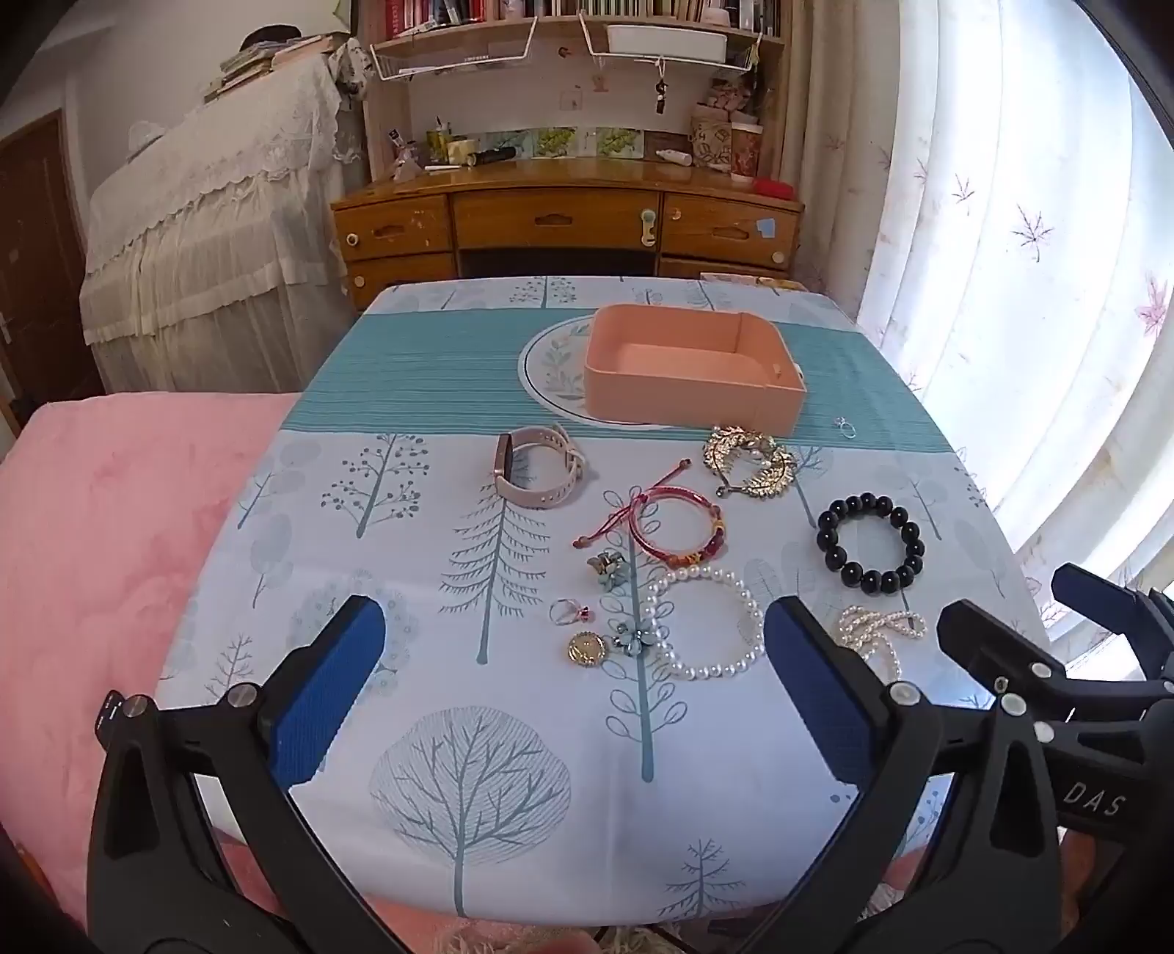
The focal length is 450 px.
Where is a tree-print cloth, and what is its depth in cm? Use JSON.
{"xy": [491, 776], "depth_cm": 17.3}
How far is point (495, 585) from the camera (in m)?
0.250
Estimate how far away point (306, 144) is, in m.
0.845
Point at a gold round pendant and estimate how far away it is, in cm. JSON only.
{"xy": [585, 650], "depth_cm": 21.9}
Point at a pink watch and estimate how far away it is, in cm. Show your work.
Position in the image: (556, 439)
Endpoints: (493, 471), (584, 464)
Size in pixels = √((584 − 493)² + (471 − 464)²) = 91 px
Real size ≈ 6.2 cm
Distance from the camera = focal length × real size ÷ size in pixels = 450 × 6.2 ÷ 91 = 30.7 cm
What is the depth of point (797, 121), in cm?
78.8
